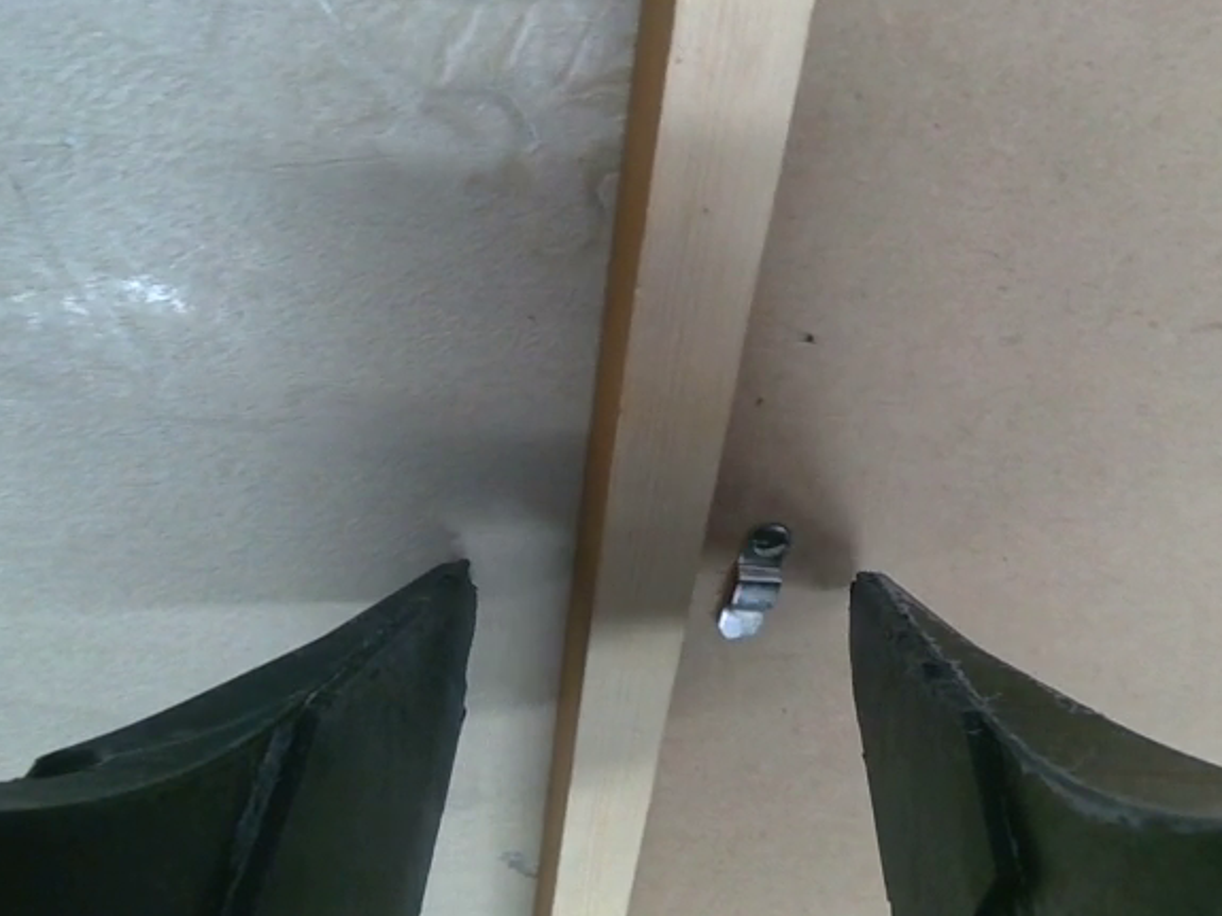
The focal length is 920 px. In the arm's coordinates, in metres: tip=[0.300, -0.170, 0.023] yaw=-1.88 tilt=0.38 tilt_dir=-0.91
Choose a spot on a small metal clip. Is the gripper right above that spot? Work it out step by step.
Small metal clip: at (768, 540)
Where the gripper would land: (662, 587)
Gap right in the image ≈ 0.021 m
Gap up in the image ≈ 0.001 m
Image right, in the arm's axes = (cos(yaw), sin(yaw)) = (cos(-1.88), sin(-1.88)) = (-0.304, -0.953)
Image up, in the arm's axes = (-sin(yaw), cos(yaw)) = (0.953, -0.304)
Move = gap right * image right + gap up * image up = 0.021 * (-0.304, -0.953) + 0.001 * (0.953, -0.304) = (-0.005, -0.020) m
Goal = tip + move = (0.300, -0.170) + (-0.005, -0.020) = (0.295, -0.190) m
Distance to move = sqrt((-0.005)^2 + (-0.020)^2) = 0.021 m
Lined up (within 0.02 m)? 0.021 >= 0.02, so no
